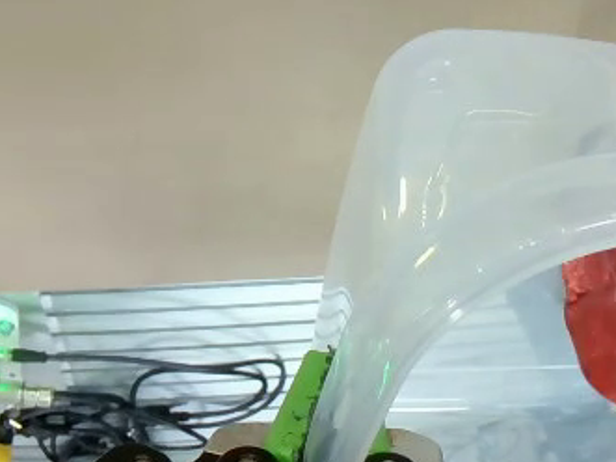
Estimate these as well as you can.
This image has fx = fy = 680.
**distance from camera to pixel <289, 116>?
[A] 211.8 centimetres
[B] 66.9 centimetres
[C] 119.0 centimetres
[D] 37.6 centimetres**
[D]

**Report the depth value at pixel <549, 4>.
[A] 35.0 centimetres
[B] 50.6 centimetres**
[A]

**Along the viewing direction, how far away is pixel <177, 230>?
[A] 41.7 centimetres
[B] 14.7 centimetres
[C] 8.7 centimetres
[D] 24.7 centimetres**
[A]

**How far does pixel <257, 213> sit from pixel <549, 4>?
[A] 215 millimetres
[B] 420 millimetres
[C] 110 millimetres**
[A]

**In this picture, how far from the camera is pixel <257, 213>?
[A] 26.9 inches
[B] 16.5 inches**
[B]

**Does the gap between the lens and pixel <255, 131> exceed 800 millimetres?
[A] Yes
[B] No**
[B]

